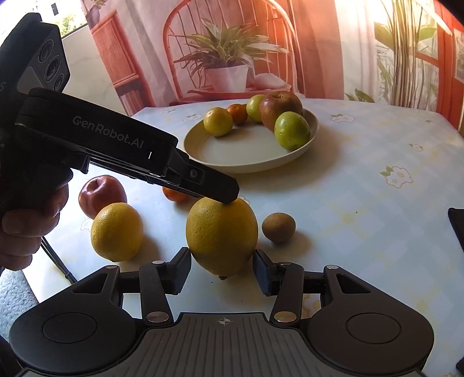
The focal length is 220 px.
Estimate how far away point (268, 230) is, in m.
0.175
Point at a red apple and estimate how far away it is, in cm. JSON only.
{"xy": [102, 191], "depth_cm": 22.4}
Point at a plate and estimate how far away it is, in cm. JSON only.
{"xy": [250, 148], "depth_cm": 29.4}
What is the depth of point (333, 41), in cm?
36.3
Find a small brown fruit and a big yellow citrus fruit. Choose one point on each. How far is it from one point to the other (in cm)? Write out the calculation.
Small brown fruit: at (279, 225), depth ≈ 16.9 cm
Big yellow citrus fruit: at (116, 230), depth ≈ 18.4 cm
Difference in the image plane ≈ 14.4 cm
Depth difference = 18.4 - 16.9 = 1.5 cm
Straight-line distance = sqrt(difference in the image plane^2 + depth difference^2) = sqrt(14.4^2 + 1.5^2) = 14.5 cm
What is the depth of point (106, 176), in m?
0.242
